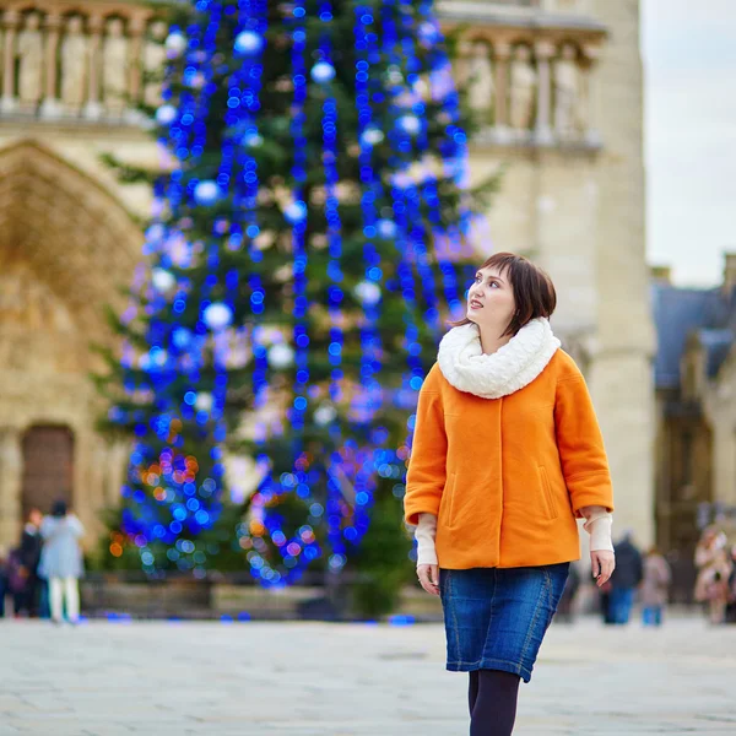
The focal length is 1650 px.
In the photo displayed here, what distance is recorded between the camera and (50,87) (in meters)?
24.9

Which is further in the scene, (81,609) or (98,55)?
(98,55)

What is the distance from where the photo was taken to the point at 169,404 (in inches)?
692

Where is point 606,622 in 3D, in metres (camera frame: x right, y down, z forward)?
(3.20, 3.41, 22.19)

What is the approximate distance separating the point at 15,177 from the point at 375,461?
34.0 ft

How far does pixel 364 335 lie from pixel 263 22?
3.66m

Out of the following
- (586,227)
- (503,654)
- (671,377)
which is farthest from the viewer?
(671,377)

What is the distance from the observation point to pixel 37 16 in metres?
24.9

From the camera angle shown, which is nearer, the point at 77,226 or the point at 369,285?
the point at 369,285

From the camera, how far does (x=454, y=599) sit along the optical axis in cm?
409

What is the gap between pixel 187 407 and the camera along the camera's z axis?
17.5 m

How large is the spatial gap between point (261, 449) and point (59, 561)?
2.32 m

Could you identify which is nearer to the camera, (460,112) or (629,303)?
(460,112)

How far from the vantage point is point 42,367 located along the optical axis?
2814 centimetres

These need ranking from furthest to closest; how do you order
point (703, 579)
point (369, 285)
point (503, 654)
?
point (703, 579) → point (369, 285) → point (503, 654)

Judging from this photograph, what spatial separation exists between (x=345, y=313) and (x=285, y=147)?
6.21 feet

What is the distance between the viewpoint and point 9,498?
2798cm

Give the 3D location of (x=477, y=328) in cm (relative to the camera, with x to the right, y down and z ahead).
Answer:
(28, -10, 427)

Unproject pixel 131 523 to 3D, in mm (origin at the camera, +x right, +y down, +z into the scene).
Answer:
(-2556, 1680, 17906)

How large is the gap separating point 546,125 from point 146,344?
10.4m

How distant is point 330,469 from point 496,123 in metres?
10.5

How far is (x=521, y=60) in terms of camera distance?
86.2 ft

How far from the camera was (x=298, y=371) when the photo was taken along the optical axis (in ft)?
55.6
